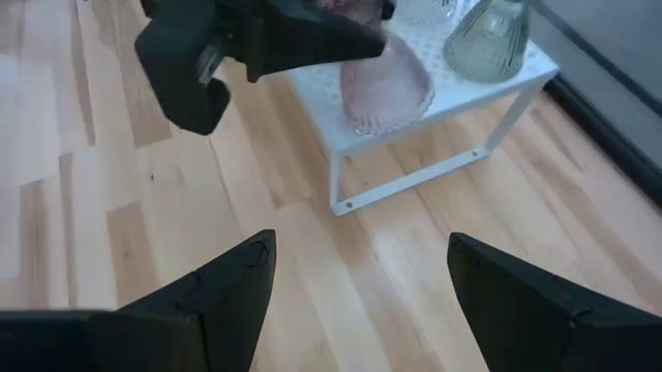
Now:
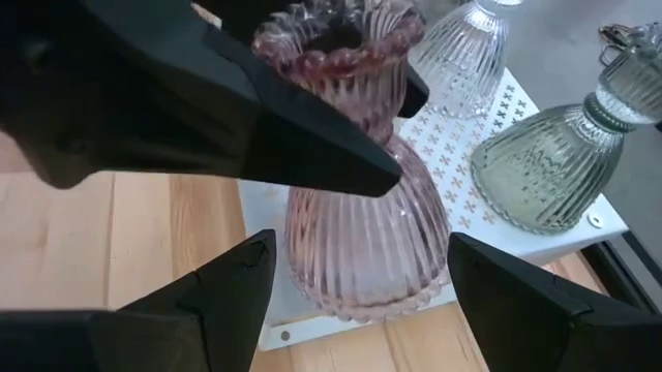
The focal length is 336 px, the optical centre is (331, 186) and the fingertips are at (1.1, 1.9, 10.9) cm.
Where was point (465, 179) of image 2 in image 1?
[441, 61]
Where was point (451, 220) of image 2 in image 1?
[434, 86]
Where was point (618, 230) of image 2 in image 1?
[552, 70]
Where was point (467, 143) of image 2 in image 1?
[439, 39]
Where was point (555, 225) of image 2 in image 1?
[504, 75]
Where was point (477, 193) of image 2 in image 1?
[449, 68]
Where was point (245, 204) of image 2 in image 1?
[310, 104]
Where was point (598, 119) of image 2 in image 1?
out of view
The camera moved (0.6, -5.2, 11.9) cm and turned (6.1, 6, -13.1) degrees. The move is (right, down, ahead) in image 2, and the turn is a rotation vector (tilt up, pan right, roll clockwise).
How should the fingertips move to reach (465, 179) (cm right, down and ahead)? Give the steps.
In image 1: (441, 61)
Lens distortion: small
With the camera's turn undone = (441, 61) rotated by (-6.1, -6, 13.1) degrees = (421, 126)
Parallax in y = 126 - 179 = -53 px
Pixels from centre = 126 - 186 = -60 px
Depth = (focal length * move down - pixels from centre * move ahead) / parallax = (336 * (-5.2) - (-60) * 11.9) / (-53) = (-1747.2 - (-714)) / (-53) = -1033.2 / (-53) = 19.5 cm
Right of the camera = (x - centre x) * depth / focal length = (465 - 331) * 19.5 / 336 = 7.8 cm
Down from the camera = (y - centre y) * depth / focal length = (179 - 186) * 19.5 / 336 = -0.4 cm
From the fingertips = (right, down, depth) - fingertips = (7.8, -0.4, 19.5) - (1.1, 1.9, 10.9) = (6.7, -2.3, 8.6) cm
Between the fingers? no
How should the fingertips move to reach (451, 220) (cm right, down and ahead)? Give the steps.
In image 1: (434, 86)
Lens distortion: small
With the camera's turn undone = (434, 86) rotated by (-6.1, -6, 13.1) degrees = (410, 146)
Parallax in y = 146 - 220 = -74 px
Pixels from centre = 146 - 186 = -40 px
Depth = (focal length * move down - pixels from centre * move ahead) / parallax = (336 * (-5.2) - (-40) * 11.9) / (-74) = (-1747.2 - (-476)) / (-74) = -1271.2 / (-74) = 17.2 cm
Right of the camera = (x - centre x) * depth / focal length = (451 - 331) * 17.2 / 336 = 6.1 cm
Down from the camera = (y - centre y) * depth / focal length = (220 - 186) * 17.2 / 336 = 1.7 cm
From the fingertips = (right, down, depth) - fingertips = (6.1, 1.7, 17.2) - (1.1, 1.9, 10.9) = (5.0, -0.2, 6.3) cm
Between the fingers? no
